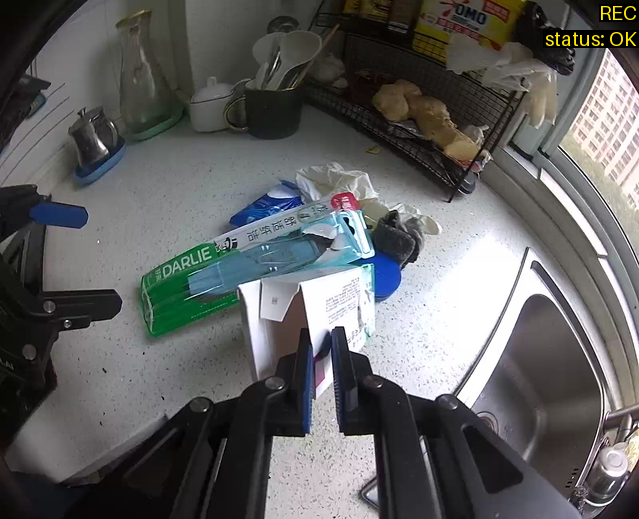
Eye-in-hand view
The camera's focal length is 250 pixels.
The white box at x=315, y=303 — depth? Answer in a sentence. The camera is separated from the white box at x=315, y=303 by 11.7 centimetres.
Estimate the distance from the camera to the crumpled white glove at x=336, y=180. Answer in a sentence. The crumpled white glove at x=336, y=180 has a depth from the camera of 24.6 centimetres.
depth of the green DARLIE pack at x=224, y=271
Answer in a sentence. The distance from the camera to the green DARLIE pack at x=224, y=271 comes out to 19.6 centimetres.
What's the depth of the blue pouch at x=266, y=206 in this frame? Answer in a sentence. The camera sees the blue pouch at x=266, y=206 at a depth of 23.8 centimetres.
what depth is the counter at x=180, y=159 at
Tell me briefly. The scene depth at the counter at x=180, y=159 is 30.2 centimetres.
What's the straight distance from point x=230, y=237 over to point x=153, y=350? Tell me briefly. Going straight from point x=230, y=237 to point x=153, y=350 covers 13.3 centimetres.
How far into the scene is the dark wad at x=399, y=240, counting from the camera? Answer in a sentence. The distance from the camera to the dark wad at x=399, y=240 comes out to 21.6 centimetres.
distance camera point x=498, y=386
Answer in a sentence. The estimated depth of point x=498, y=386 from the camera is 19.4 centimetres.
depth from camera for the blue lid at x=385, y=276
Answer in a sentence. The blue lid at x=385, y=276 appears at a camera distance of 21.9 centimetres.
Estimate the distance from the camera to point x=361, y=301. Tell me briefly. The camera is separated from point x=361, y=301 by 15.6 centimetres.
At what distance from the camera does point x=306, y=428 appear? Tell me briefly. Point x=306, y=428 appears at a camera distance of 6.3 centimetres.
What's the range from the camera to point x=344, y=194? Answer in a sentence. The estimated depth of point x=344, y=194 from the camera is 22.8 centimetres.
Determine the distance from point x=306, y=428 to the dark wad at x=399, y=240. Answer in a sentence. The actual distance between point x=306, y=428 and the dark wad at x=399, y=240 is close to 18.9 centimetres.
